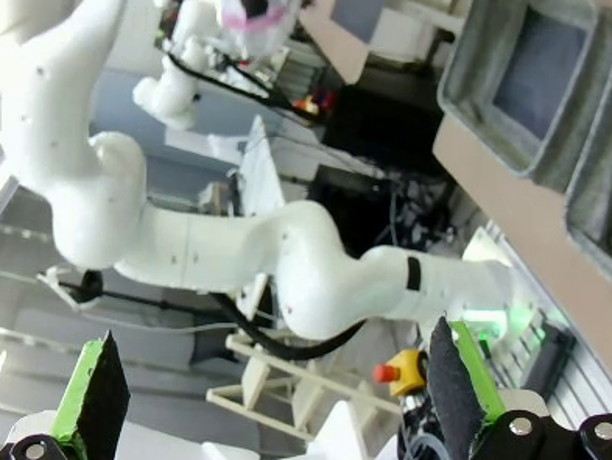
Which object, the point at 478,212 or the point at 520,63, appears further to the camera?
the point at 478,212

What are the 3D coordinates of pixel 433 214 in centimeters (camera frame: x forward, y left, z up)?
(263.3, -59.7, 6.8)

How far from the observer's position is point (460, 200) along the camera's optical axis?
247.3 cm

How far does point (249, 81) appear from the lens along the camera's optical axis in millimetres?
2120

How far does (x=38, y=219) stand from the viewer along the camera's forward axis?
4.40 meters

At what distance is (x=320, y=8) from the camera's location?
7.774ft

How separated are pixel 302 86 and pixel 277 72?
4.33 inches

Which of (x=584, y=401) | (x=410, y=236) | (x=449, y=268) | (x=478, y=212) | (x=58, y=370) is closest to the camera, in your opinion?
(x=584, y=401)

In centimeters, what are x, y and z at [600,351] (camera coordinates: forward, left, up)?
(54.4, -31.3, -13.0)

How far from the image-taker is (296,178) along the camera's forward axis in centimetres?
306.3

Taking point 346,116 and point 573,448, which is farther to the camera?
point 346,116

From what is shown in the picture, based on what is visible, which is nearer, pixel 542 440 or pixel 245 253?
pixel 542 440

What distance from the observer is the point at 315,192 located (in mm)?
2944

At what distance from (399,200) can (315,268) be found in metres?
2.22

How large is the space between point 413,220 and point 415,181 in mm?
201

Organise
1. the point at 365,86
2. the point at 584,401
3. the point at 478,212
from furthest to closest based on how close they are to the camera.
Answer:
the point at 478,212, the point at 365,86, the point at 584,401

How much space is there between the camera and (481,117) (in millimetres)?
833

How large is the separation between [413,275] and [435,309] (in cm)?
7.3

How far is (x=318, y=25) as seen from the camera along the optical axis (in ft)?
7.67

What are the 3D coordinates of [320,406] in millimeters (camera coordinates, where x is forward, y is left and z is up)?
(2505, -73, -792)

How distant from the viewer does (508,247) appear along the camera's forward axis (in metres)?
0.95

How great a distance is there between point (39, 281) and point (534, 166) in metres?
3.92

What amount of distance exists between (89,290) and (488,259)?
158.0cm
